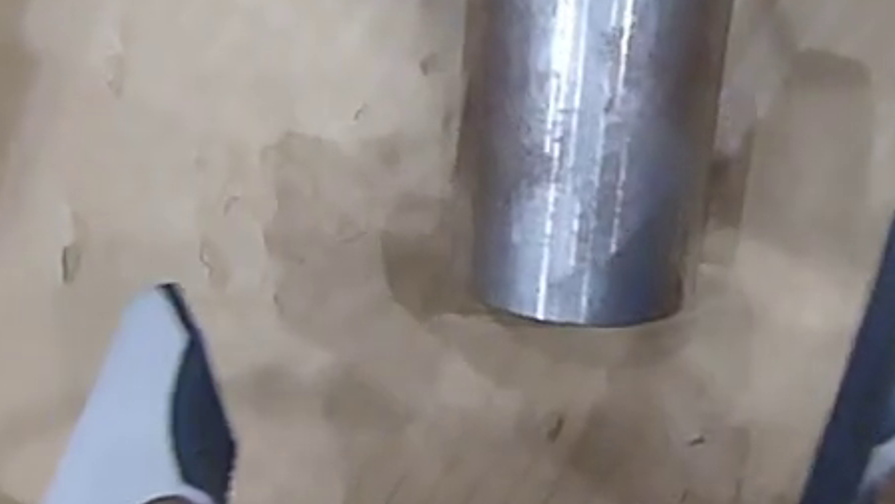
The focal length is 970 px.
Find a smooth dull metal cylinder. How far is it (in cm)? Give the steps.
Location: (596, 105)
Opposite edges: (462, 107), (717, 124)
Span in pixels = √((717 - 462)² + (124 - 107)²) = 256 px
Real span ≈ 3.8 cm
Depth = focal length · real span / span in pixels = 970 · 3.8 / 256 = 14.4 cm
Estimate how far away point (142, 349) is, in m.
0.106
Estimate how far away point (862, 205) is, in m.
0.164
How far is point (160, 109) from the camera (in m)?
0.169
